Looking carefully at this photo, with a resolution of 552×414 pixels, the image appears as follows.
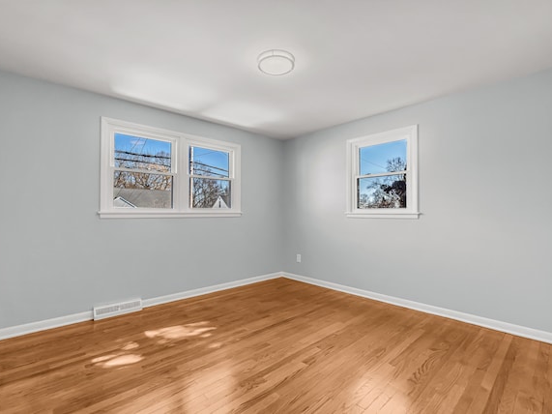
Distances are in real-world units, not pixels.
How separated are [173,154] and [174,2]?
2.34 m

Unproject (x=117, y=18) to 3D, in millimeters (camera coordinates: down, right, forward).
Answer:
(-1342, -1131, 2047)

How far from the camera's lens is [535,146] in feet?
8.96

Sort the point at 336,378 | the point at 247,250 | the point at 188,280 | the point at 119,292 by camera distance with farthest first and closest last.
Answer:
the point at 247,250 > the point at 188,280 > the point at 119,292 > the point at 336,378

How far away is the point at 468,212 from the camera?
3.15m

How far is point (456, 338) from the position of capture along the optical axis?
8.93 ft

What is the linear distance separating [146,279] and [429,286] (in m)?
3.53

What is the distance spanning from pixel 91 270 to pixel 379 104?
3993 mm

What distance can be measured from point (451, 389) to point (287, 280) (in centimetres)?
325

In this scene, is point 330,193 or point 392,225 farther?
point 330,193

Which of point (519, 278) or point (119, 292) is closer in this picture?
point (519, 278)

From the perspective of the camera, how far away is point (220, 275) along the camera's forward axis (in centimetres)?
443

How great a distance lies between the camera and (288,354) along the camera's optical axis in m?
2.42

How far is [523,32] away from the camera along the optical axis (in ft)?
7.06

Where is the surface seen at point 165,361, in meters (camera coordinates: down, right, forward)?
(1.25, -0.89, 2.32)

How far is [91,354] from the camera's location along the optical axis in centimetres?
243

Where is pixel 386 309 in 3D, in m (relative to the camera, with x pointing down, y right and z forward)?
(1.28, 1.39, 3.57)

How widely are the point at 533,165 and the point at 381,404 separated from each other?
2.64m

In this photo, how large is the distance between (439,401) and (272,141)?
4.36 meters

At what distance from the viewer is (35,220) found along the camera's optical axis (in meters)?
2.94

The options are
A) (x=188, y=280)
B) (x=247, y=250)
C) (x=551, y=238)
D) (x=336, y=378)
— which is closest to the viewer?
(x=336, y=378)

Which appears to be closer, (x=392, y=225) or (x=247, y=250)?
(x=392, y=225)

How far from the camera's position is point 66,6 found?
1926 millimetres
